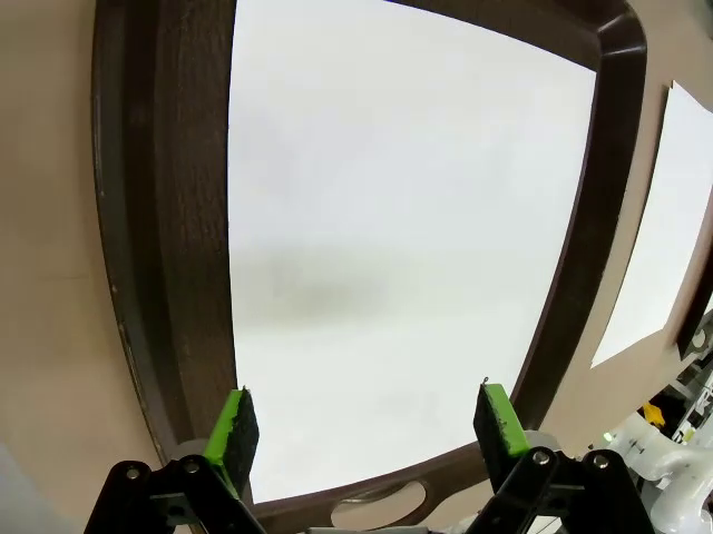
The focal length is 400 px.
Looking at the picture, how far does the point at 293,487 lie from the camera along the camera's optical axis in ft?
0.819

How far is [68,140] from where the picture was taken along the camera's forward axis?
12.2 cm

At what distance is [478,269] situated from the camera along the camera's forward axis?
0.227m

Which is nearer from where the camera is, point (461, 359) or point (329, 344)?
point (329, 344)

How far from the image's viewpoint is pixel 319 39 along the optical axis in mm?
140

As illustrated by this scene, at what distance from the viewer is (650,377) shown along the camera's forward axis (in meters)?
0.525

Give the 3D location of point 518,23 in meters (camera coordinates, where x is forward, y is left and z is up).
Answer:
(0.168, -0.085, 0.128)

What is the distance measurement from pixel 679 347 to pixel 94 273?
2.561 feet

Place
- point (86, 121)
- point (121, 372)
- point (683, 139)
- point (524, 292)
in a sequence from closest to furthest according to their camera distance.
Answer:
point (86, 121) → point (121, 372) → point (524, 292) → point (683, 139)

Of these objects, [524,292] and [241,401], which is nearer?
[241,401]

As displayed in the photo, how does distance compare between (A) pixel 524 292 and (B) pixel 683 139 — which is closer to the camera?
(A) pixel 524 292

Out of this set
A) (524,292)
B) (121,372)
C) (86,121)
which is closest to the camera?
(86,121)

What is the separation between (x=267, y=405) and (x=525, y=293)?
0.179 m

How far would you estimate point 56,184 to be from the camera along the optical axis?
126 millimetres

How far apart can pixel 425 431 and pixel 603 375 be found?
0.896 feet

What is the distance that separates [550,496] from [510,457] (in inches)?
0.65

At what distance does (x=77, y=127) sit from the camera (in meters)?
0.122

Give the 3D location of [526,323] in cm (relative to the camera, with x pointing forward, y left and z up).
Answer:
(27.1, -12.4, -3.8)

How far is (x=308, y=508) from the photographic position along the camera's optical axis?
268 mm

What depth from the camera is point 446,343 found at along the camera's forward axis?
0.799 feet

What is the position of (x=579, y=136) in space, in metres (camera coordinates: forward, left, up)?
(0.217, -0.143, 0.085)

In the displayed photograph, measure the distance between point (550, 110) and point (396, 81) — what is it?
0.104 m

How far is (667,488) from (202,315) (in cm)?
101.2
